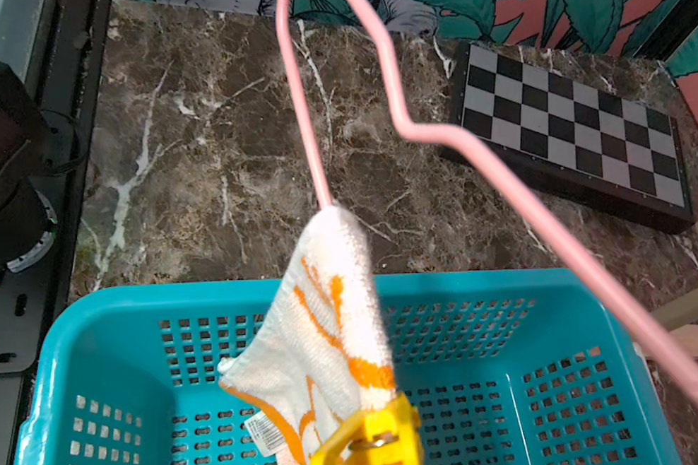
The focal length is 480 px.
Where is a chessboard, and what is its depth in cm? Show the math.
Position in the image: (571, 138)
Endpoints: (450, 96), (686, 183)
Span in the image = sqrt((686 - 450)^2 + (183 - 96)^2) = 252 px
Actual span: about 27.5 cm
Distance = focal length * actual span / span in the image = 480 * 27.5 / 252 = 52.4 cm
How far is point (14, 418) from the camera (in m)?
0.309
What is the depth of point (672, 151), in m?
0.538
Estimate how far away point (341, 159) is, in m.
0.460
